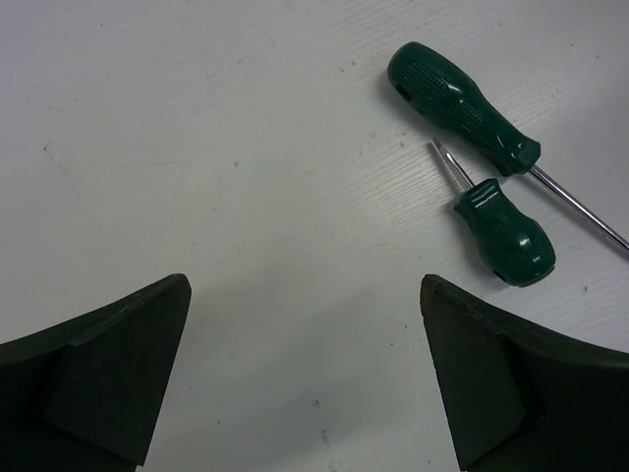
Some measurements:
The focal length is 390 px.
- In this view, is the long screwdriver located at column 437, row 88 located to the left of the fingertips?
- No.
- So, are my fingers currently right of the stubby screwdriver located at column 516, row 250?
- No.
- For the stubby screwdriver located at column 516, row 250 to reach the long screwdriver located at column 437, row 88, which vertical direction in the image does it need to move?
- Up.
